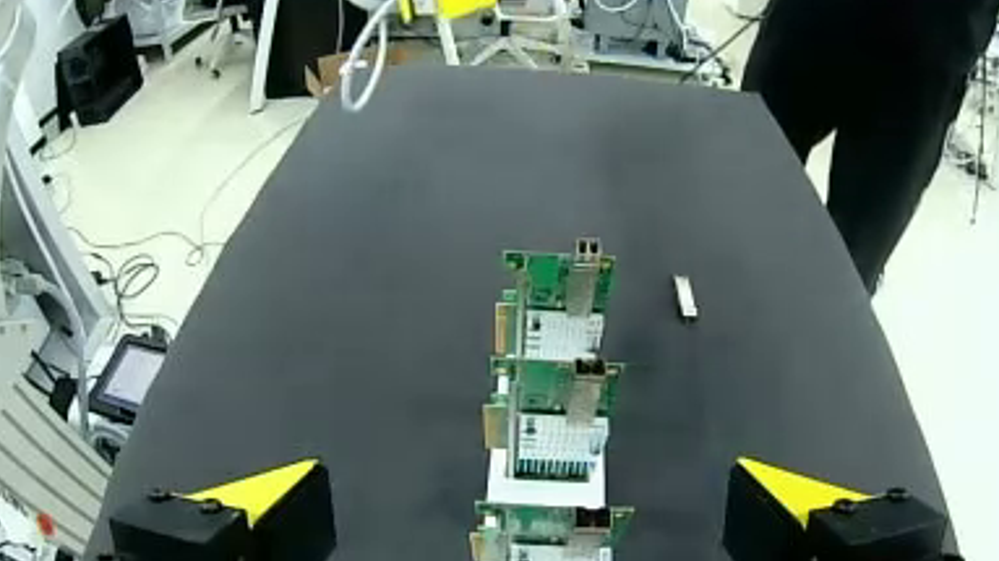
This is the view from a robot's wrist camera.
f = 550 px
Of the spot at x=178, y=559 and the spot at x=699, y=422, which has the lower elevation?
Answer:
Of the spot at x=178, y=559 and the spot at x=699, y=422, the spot at x=699, y=422 is lower.
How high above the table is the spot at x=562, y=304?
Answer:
The spot at x=562, y=304 is 10.9 cm above the table.
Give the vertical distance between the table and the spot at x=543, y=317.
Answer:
The spot at x=543, y=317 is 9.6 cm above the table.
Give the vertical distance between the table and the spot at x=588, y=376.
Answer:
Relative to the table, the height of the spot at x=588, y=376 is 14.4 cm.
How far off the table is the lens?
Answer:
The camera is 35.7 cm above the table.
